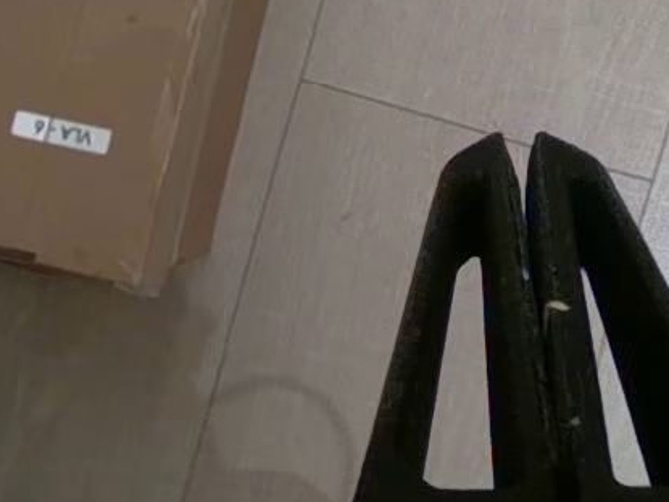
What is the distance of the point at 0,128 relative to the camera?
1.430 feet

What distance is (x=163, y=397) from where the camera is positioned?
0.609 m

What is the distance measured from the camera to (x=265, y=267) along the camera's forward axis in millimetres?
592

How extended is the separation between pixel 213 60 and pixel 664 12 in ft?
0.819

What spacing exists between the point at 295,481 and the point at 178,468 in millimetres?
68

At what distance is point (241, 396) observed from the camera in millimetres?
603

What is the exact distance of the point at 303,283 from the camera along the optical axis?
59.1cm

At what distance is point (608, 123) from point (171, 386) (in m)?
0.287

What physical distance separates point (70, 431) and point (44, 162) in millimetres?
233

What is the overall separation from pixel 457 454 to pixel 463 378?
0.047 meters

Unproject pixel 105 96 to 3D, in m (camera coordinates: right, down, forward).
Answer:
(-0.093, -0.063, 0.432)

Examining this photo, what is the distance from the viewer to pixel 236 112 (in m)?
0.564

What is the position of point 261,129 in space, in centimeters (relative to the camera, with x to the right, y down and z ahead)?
(-3.9, -6.7, 58.3)

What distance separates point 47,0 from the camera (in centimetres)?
43.6

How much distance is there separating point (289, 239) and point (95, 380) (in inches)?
5.44

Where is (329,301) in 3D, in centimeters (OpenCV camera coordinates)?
(-0.2, 2.8, 59.0)

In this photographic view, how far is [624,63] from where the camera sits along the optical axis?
1.819 feet

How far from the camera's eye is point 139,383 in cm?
61.0
